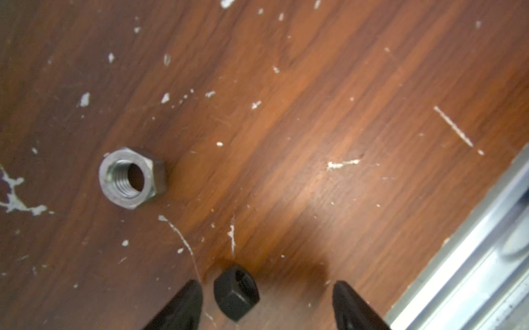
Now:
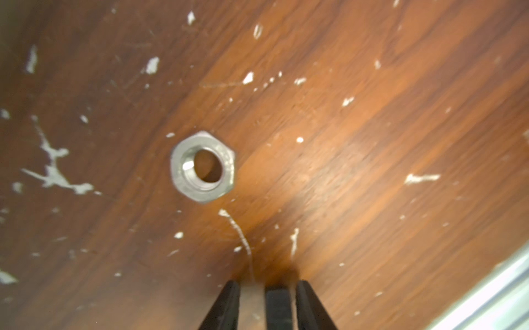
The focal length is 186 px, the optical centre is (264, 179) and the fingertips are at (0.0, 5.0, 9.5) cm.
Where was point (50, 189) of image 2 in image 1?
[11, 213]
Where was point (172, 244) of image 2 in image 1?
[120, 253]
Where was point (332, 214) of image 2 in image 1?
[263, 208]
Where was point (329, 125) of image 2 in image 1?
[244, 127]
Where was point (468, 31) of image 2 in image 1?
[352, 30]
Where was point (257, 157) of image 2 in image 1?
[184, 164]
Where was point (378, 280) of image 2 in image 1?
[323, 268]
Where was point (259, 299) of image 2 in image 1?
[210, 298]
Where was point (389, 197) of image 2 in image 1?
[314, 185]
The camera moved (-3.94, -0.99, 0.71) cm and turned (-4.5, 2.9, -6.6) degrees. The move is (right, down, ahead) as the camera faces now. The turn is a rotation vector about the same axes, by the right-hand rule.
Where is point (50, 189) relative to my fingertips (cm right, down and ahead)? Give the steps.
Match in image 1: (11, 213)
Lens distortion: small
Corrected for the turn = (11, 213) rotated by (4.5, -2.9, 6.6) degrees = (-18, 168)
Parallax in x = -18 - 50 = -68 px
Pixels from centre = -18 - 264 = -282 px
Depth = (focal length × move right - pixels from centre × move ahead) / parallax = (186 × (-3.94) - (-282) × 0.71) / (-68) = (-732.84 - (-200.22)) / (-68) = -532.62 / (-68) = 7.8 cm
Right of the camera = (x - centre x) × depth / focal length = (50 - 264) × 7.8 / 186 = -9.0 cm
Down from the camera = (y - centre y) × depth / focal length = (189 - 179) × 7.8 / 186 = 0.4 cm
From the fingertips = (right, down, depth) - fingertips = (-9.0, 0.4, 7.8) - (0.0, 5.0, 9.5) = (-9.0, -4.6, -1.7) cm
Would closing now pinch that exact spot? no
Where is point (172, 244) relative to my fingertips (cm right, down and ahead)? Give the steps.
Match in image 1: (120, 253)
Lens distortion: small
Corrected for the turn = (120, 253) rotated by (4.5, -2.9, 6.6) degrees = (101, 222)
Parallax in x = 101 - 172 = -71 px
Pixels from centre = 101 - 264 = -163 px
Depth = (focal length × move right - pixels from centre × move ahead) / parallax = (186 × (-3.94) - (-163) × 0.71) / (-71) = (-732.84 - (-115.73)) / (-71) = -617.11 / (-71) = 8.7 cm
Right of the camera = (x - centre x) × depth / focal length = (172 - 264) × 8.7 / 186 = -4.3 cm
Down from the camera = (y - centre y) × depth / focal length = (244 - 179) × 8.7 / 186 = 3.0 cm
From the fingertips = (right, down, depth) - fingertips = (-4.3, 3.0, 8.7) - (0.0, 5.0, 9.5) = (-4.3, -2.0, -0.8) cm
Would closing now pinch that exact spot? no
